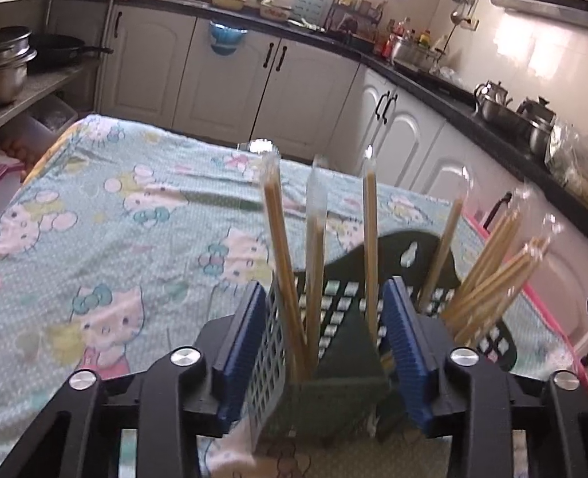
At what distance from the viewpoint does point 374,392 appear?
190mm

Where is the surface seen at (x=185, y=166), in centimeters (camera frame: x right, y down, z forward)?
(-16.6, -10.7, 51.2)

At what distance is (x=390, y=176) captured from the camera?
4.003ft

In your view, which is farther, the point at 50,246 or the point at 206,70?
the point at 206,70

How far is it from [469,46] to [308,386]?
6.675ft

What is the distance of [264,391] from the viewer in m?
0.211

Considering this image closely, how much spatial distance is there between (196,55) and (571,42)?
1.672 m

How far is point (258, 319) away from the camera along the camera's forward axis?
0.353 feet

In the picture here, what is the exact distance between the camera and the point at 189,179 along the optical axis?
48.7cm

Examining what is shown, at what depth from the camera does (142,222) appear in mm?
384

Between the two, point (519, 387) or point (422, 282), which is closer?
point (519, 387)

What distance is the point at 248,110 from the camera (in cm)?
166.5

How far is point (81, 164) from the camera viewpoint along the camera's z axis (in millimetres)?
424

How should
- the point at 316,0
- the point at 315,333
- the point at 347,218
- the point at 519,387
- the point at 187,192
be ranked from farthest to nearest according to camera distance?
the point at 316,0
the point at 347,218
the point at 187,192
the point at 315,333
the point at 519,387

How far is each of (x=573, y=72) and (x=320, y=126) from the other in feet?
4.150

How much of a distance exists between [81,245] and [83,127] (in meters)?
0.256

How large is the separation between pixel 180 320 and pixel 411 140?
1.035 m

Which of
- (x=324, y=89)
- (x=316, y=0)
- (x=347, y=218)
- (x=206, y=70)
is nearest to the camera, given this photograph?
(x=347, y=218)

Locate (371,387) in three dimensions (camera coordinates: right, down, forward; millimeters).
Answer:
(43, 86, 186)

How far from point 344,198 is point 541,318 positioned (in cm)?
39.3

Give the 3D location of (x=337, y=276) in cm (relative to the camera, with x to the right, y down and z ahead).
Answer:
(2.8, 2.4, 22.8)

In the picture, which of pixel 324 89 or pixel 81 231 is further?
pixel 324 89

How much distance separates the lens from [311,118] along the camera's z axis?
1.733m
